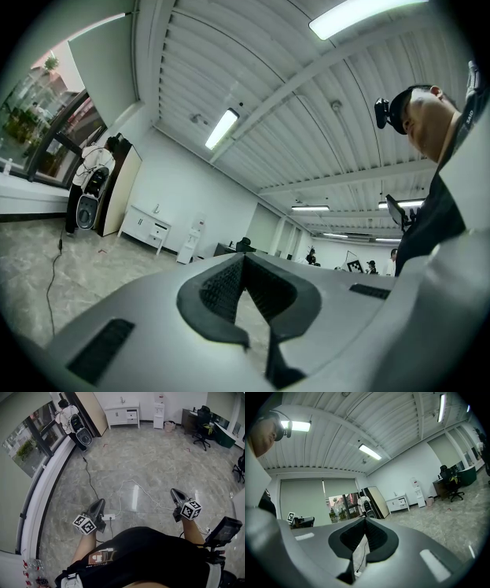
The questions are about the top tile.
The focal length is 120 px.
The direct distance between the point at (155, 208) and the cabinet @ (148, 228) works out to 0.65 m.
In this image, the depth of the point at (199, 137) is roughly 2.86 m.
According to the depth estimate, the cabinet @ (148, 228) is 2.17 m from the camera.
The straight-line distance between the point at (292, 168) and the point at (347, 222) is 3.77 m.
